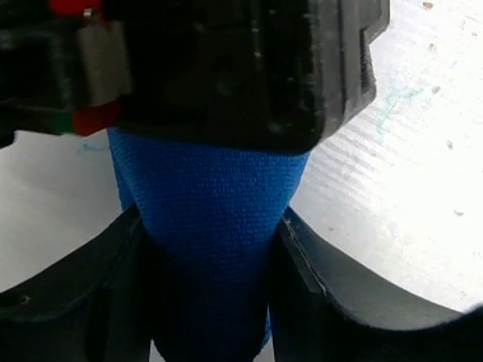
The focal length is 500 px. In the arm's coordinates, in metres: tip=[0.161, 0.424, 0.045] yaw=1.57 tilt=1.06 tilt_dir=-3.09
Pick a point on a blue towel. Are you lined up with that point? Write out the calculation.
Blue towel: pixel (213, 204)
Going straight down, the gripper lands at: (211, 209)
Offset right in the image: about 0.005 m
Offset up in the image: about -0.001 m
Image right, in the arm's axes = (cos(yaw), sin(yaw)) = (cos(1.57), sin(1.57)) = (0.001, 1.000)
Image up, in the arm's axes = (-sin(yaw), cos(yaw)) = (-1.000, 0.001)
Move = offset right * image right + offset up * image up = 0.005 * (0.001, 1.000) + (-0.001) * (-1.000, 0.001) = (0.001, 0.005) m
Goal = tip + move = (0.161, 0.424) + (0.001, 0.005) = (0.162, 0.429) m
Distance to move = sqrt(0.001^2 + 0.005^2) = 0.005 m
Lined up (within 0.02 m)? 0.005 < 0.02, so yes
